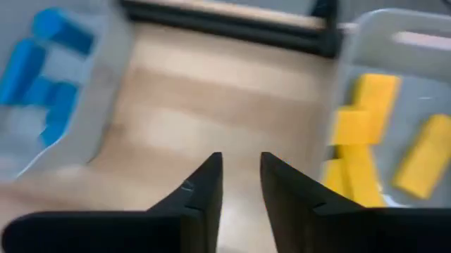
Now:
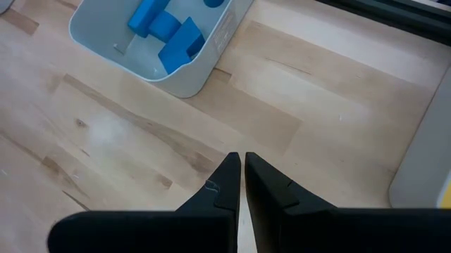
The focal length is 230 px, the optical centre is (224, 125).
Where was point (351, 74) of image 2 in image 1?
[241, 103]
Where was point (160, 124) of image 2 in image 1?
[61, 198]
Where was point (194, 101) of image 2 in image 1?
[95, 164]
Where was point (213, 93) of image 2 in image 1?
[109, 152]
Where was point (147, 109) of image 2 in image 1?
[45, 185]
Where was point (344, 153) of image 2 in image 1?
[249, 187]
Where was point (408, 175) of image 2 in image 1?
hidden
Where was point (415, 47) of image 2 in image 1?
[293, 64]
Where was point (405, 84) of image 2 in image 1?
[291, 103]
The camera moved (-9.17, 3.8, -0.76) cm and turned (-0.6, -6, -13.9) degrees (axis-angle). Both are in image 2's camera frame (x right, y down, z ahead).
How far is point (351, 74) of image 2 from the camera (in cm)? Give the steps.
In image 1: (241, 103)
Lens distortion: small
With the camera's turn undone = (241, 103) rotated by (0.6, 6, 13.9) degrees = (270, 108)
Parallax in x = 270 − 351 = -81 px
Pixels from centre = 270 − 224 = 46 px
Depth = (focal length × move right − pixels from centre × move ahead) / parallax = (230 × (-9.17) − 46 × (-0.76)) / (-81) = (-2109.1 − (-34.96)) / (-81) = -2074.14 / (-81) = 25.6 cm
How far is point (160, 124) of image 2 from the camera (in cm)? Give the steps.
In image 1: (61, 198)
Lens distortion: small
With the camera's turn undone = (61, 198) rotated by (0.6, 6, 13.9) degrees = (84, 155)
Parallax in x = 84 − 160 = -76 px
Pixels from centre = 84 − 224 = -140 px
Depth = (focal length × move right − pixels from centre × move ahead) / parallax = (230 × (-9.17) − (-140) × (-0.76)) / (-76) = (-2109.1 − 106.4) / (-76) = -2215.5 / (-76) = 29.2 cm
